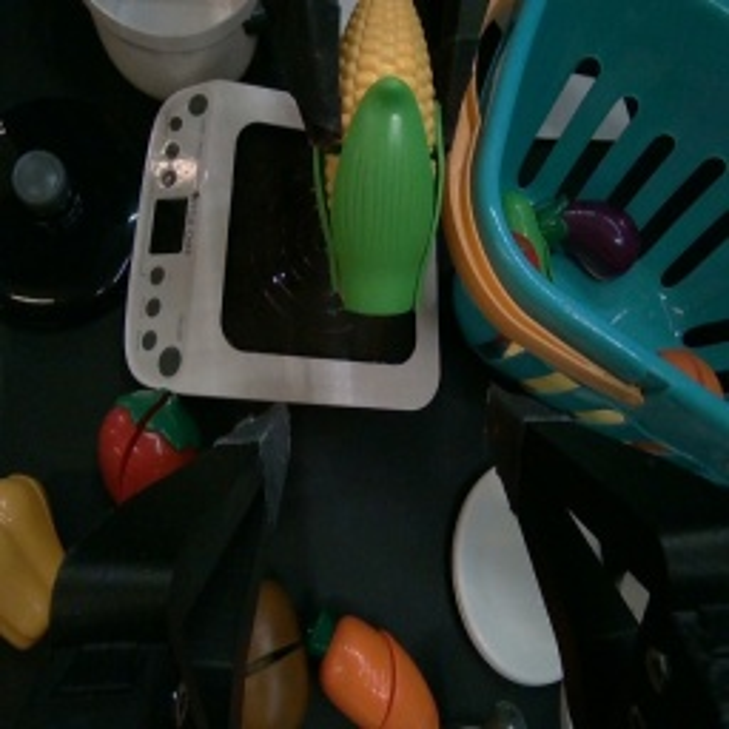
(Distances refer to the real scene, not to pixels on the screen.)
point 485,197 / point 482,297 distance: 3.3 cm
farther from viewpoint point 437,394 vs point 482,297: Point 437,394
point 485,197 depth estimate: 19.5 cm
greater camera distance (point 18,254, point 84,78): Point 84,78
